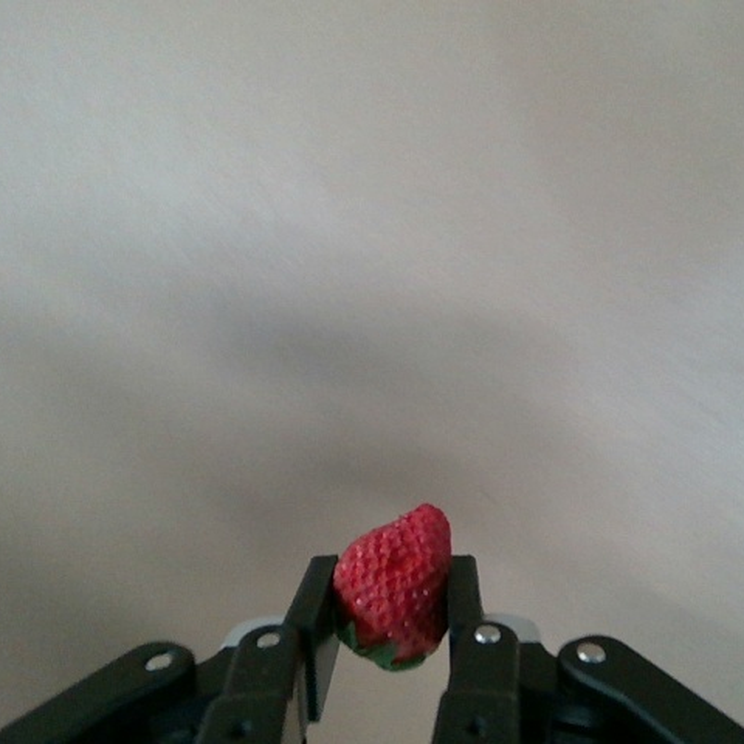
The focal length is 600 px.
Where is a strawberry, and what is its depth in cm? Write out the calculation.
Position in the image: (389, 577)
Opposite edges: (392, 523), (392, 670)
Span in the image = 670 − 523 = 147 px
Actual span ≈ 3.4 cm
Distance = focal length × actual span / span in the image = 600 × 3.4 / 147 = 13.9 cm
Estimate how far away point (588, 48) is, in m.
0.238
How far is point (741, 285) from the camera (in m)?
0.229
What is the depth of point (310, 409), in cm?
26.3
